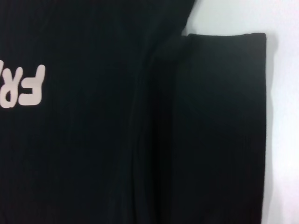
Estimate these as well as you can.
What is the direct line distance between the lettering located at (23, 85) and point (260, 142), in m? 0.263
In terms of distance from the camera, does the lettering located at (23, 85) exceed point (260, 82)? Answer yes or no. yes
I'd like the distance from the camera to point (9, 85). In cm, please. 34.0
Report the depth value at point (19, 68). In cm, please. 33.8
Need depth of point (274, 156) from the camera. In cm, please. 20.2
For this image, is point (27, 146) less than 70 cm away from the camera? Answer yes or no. yes
